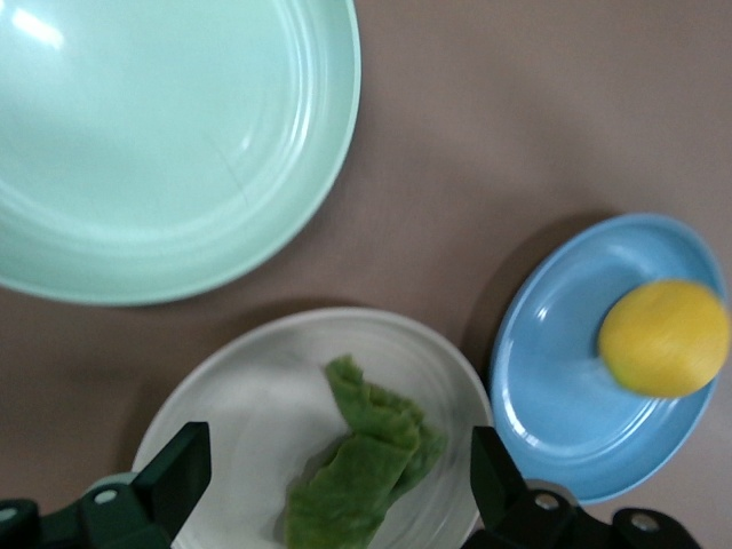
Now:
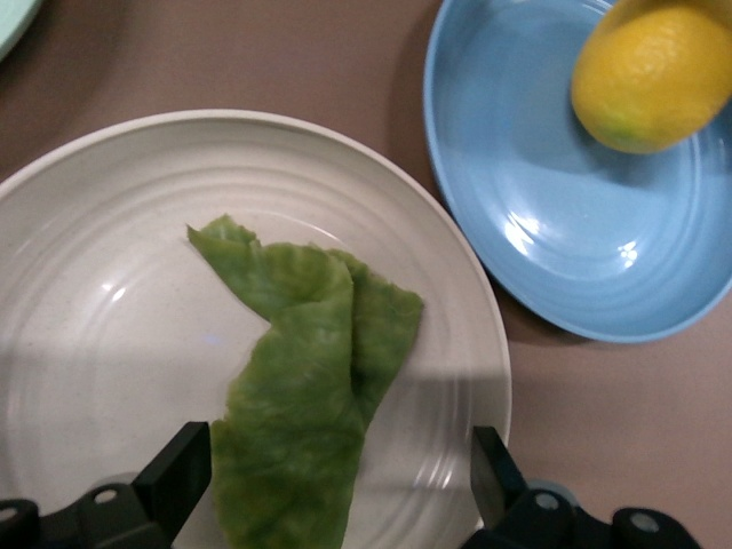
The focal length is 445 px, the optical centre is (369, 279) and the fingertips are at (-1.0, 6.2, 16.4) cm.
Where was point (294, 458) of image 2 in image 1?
[341, 521]
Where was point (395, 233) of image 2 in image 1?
[447, 392]
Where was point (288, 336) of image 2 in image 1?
[365, 452]
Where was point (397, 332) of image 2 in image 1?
[428, 460]
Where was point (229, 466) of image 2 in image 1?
[297, 509]
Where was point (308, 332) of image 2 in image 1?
[379, 459]
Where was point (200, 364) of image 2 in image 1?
[302, 441]
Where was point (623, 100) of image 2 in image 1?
[630, 367]
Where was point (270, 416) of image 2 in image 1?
[336, 495]
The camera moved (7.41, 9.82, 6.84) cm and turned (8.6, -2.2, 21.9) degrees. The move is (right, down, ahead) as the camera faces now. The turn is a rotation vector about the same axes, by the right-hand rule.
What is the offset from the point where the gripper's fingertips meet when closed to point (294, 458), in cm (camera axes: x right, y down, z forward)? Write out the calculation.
Match in image 1: (341, 521)
Lens distortion: small
With the camera's turn undone = (341, 521) rotated by (-8.6, 2.2, -21.9) degrees = (471, 604)
Disparity in x = 471 - 294 = 177 px
Pixels from centre = 471 - 369 = 102 px
Depth = (focal length × move right - pixels from centre × move ahead) / disparity = (445 × 7.41 - 102 × 6.84) / 177 = (3297.45 - 697.68) / 177 = 2599.77 / 177 = 14.7 cm
Right of the camera = (x - centre x) × depth / focal length = (294 - 369) × 14.7 / 445 = -2.5 cm
Down from the camera = (y - centre y) × depth / focal length = (458 - 279) × 14.7 / 445 = 5.9 cm
Offset = (right, down, depth) - fingertips = (-2.5, 5.9, 14.7) - (-1.0, 6.2, 16.4) = (-1.5, -0.3, -1.7) cm
Would closing now pinch that exact spot? yes
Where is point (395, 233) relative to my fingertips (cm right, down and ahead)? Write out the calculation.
Match in image 1: (447, 392)
Lens distortion: small
With the camera's turn undone = (447, 392) rotated by (-8.6, 2.2, -21.9) degrees = (520, 423)
Disparity in y = 423 - 233 = 190 px
Pixels from centre = 423 - 279 = 144 px
Depth = (focal length × move down - pixels from centre × move ahead) / disparity = (445 × 9.82 - 144 × 6.84) / 190 = (4369.9 - 984.96) / 190 = 3384.94 / 190 = 17.8 cm
Right of the camera = (x - centre x) × depth / focal length = (395 - 369) × 17.8 / 445 = 1.0 cm
Down from the camera = (y - centre y) × depth / focal length = (233 - 279) × 17.8 / 445 = -1.8 cm
Offset = (right, down, depth) - fingertips = (1.0, -1.8, 17.8) - (-1.0, 6.2, 16.4) = (2.0, -8.0, 1.4) cm
Would closing now pinch that exact spot? no
